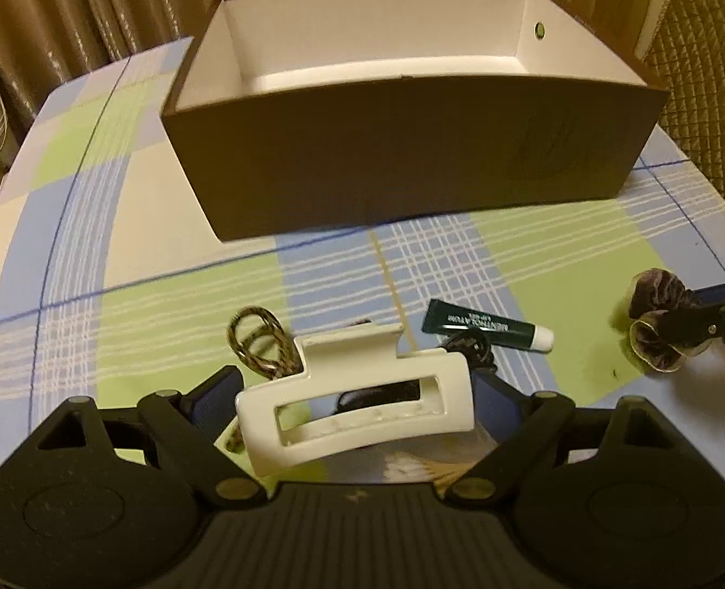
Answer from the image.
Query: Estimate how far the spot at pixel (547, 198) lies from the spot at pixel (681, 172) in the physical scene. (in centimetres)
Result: 20.8
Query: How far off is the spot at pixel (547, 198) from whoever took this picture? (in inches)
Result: 11.6
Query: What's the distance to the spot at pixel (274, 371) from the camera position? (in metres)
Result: 0.233
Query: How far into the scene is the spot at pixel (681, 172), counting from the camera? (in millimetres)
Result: 323
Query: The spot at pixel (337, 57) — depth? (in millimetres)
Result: 401
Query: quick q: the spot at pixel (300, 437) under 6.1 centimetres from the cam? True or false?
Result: False.
